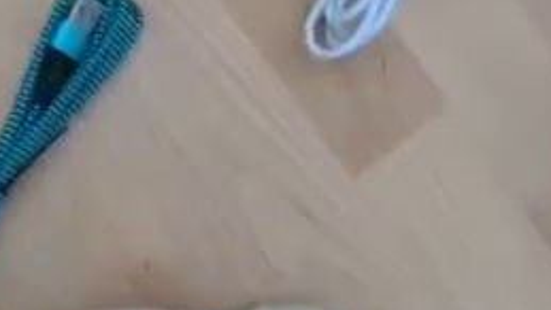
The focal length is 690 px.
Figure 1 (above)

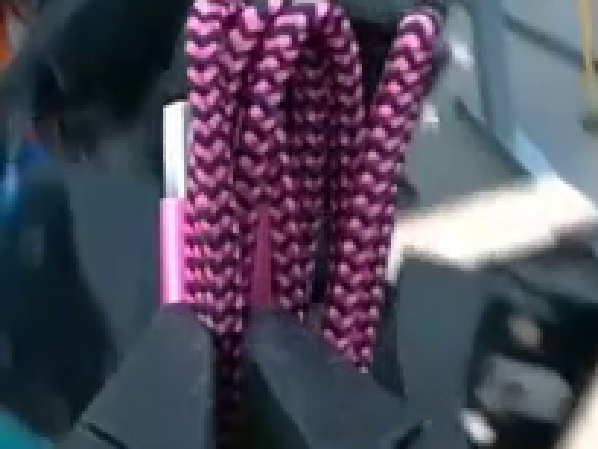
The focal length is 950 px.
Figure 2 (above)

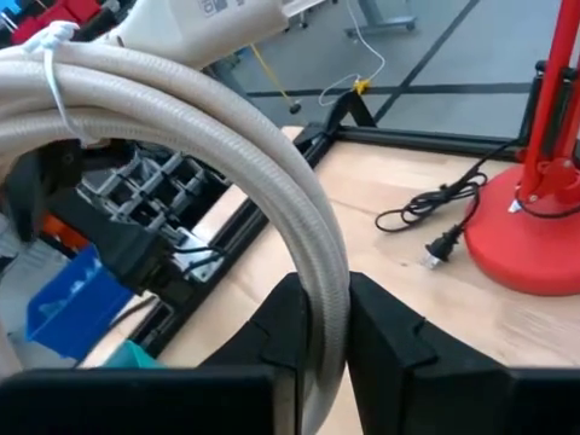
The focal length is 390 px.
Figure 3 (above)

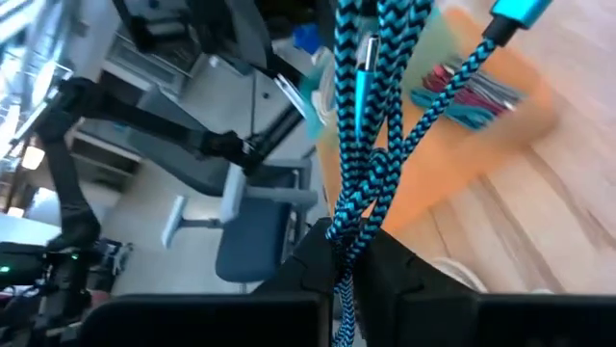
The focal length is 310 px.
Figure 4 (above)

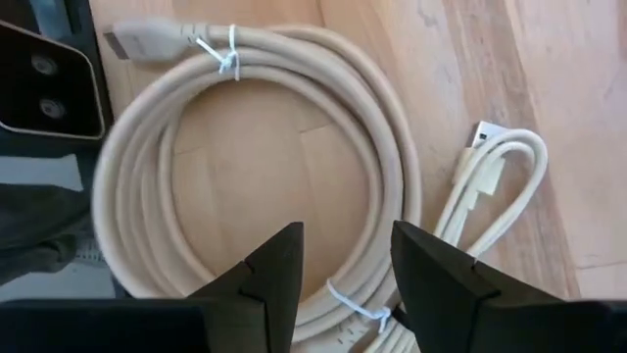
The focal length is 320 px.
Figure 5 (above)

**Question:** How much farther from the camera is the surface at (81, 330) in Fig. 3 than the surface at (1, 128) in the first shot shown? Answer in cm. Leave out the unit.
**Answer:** 177.8

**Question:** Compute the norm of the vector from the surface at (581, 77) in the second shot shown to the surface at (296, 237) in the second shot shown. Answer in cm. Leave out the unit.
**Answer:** 333.7

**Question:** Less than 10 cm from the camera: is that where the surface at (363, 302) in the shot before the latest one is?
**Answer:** Yes.

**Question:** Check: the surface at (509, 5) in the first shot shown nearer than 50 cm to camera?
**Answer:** Yes.

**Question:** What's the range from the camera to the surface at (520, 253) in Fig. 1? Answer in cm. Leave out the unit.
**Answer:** 29.9

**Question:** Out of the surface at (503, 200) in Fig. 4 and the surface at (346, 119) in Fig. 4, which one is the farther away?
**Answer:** surface at (503, 200) in Fig. 4

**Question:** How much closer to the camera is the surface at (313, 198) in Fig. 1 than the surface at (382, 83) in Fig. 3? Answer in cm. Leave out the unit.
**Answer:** 224.3

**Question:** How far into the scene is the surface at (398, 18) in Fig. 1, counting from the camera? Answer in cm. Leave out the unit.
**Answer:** 29.5

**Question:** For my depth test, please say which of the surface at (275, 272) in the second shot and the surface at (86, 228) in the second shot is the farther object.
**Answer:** surface at (86, 228) in the second shot

